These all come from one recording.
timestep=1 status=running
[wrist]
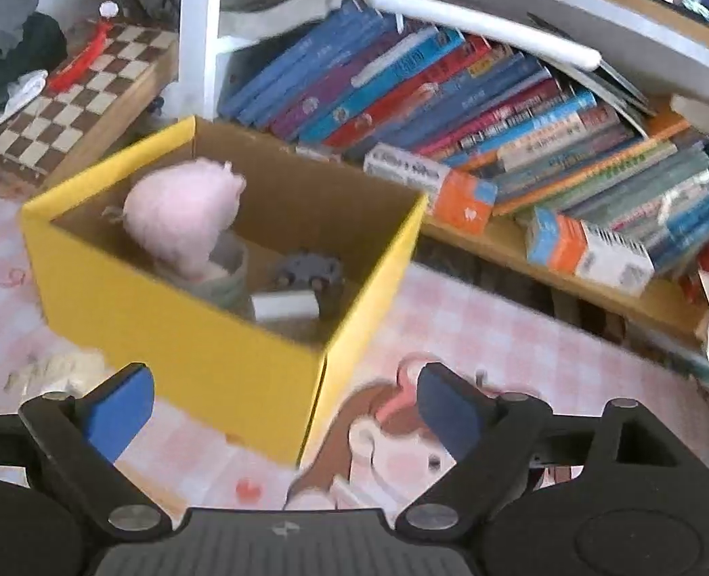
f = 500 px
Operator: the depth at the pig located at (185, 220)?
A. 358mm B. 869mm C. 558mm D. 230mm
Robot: A. 358mm
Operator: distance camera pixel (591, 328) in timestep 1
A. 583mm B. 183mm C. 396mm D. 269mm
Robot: A. 583mm
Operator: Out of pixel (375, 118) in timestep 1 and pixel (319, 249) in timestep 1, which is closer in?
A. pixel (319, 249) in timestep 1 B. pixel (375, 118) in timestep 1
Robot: A. pixel (319, 249) in timestep 1
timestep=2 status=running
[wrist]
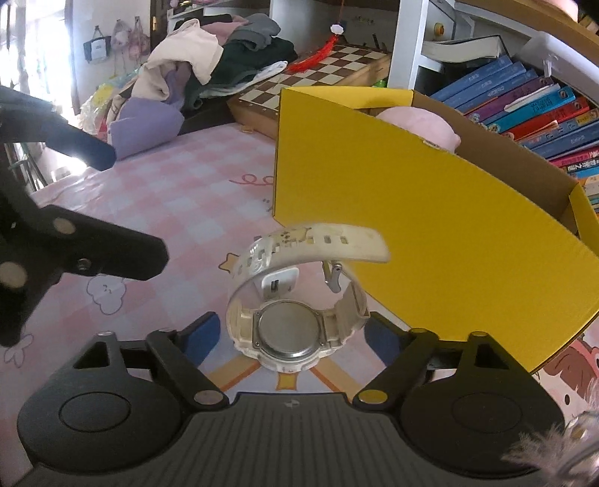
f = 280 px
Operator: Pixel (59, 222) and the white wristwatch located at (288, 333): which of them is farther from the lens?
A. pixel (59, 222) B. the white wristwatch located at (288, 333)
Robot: B. the white wristwatch located at (288, 333)
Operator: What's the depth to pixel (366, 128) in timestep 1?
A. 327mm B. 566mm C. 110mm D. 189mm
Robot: B. 566mm
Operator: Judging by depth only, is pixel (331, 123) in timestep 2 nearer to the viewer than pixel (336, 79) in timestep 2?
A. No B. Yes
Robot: B. Yes
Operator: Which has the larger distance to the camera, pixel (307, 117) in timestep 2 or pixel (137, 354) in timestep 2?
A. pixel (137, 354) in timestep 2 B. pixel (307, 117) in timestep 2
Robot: B. pixel (307, 117) in timestep 2
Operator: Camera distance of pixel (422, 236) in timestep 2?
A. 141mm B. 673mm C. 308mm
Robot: A. 141mm
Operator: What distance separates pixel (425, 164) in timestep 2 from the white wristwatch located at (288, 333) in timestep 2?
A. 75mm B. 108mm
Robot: B. 108mm
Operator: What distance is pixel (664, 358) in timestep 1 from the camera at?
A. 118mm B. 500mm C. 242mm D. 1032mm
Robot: B. 500mm
